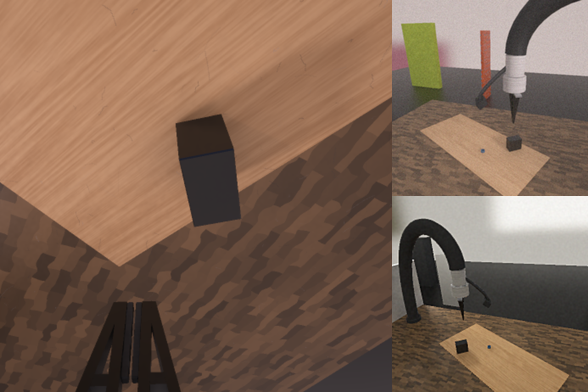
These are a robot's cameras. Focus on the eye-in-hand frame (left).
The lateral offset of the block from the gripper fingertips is 3.9cm to the right.
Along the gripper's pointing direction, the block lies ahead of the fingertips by 9.6cm.
